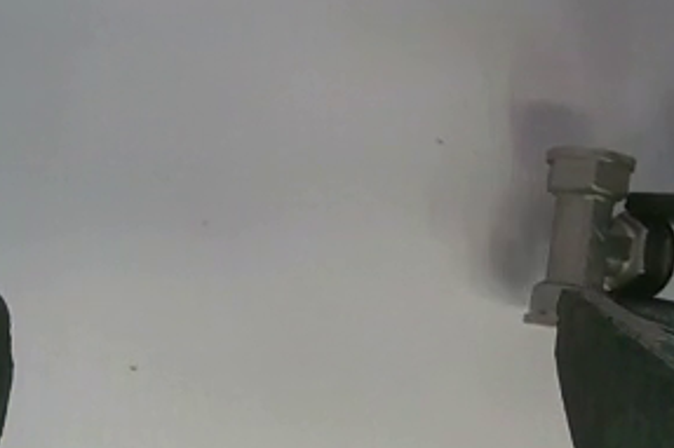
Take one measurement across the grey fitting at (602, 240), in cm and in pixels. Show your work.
Physical size ≈ 2.6 cm
Edge pixels: (552, 234), (640, 245)
Size in the image = sqrt((640 - 552)^2 + (245 - 234)^2) = 89 px
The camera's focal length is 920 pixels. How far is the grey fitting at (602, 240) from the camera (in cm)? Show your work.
Depth = focal length * physical size / size in the image = 920 * 2.6 / 89 = 26.9 cm
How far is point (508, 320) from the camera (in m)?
0.29
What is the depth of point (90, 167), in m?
0.24
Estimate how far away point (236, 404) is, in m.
0.25
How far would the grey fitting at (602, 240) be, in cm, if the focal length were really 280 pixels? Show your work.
Depth = focal length * physical size / size in the image = 280 * 2.6 / 89 = 8.2 cm
